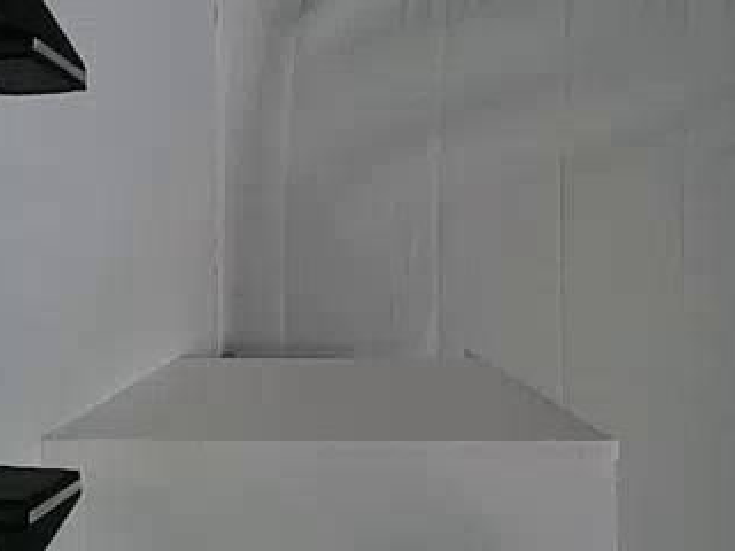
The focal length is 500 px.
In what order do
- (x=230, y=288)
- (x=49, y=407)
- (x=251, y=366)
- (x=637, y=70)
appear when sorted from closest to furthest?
(x=49, y=407) < (x=251, y=366) < (x=230, y=288) < (x=637, y=70)

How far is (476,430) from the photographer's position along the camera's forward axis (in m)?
0.371

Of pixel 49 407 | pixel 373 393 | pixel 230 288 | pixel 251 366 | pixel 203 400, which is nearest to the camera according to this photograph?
pixel 49 407

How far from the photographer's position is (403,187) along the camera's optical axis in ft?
3.050

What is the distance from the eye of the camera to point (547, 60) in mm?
954

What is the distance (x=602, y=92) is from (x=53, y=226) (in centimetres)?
95.6

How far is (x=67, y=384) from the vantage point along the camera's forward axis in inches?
14.44

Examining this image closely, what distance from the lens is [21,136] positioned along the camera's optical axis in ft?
1.042

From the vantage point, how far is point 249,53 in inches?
35.64

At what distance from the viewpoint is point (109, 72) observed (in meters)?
0.455

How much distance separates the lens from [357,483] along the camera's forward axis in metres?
0.342

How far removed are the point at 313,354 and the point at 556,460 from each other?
0.607 m

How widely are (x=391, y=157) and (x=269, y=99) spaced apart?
0.250 meters

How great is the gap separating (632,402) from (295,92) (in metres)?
0.851

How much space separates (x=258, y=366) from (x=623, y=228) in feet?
2.423

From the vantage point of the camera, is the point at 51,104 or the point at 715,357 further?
the point at 715,357

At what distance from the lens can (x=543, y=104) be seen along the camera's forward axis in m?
0.953

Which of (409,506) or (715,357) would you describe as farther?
(715,357)

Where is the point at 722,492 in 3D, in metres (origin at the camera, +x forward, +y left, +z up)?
(0.966, -0.653, -0.402)

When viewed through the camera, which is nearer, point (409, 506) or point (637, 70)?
point (409, 506)

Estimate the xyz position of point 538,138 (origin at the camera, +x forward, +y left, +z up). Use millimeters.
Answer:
(951, -316, 254)

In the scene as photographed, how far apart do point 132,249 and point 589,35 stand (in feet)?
2.981

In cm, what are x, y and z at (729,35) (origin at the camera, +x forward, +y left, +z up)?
(98.4, -67.2, 44.8)
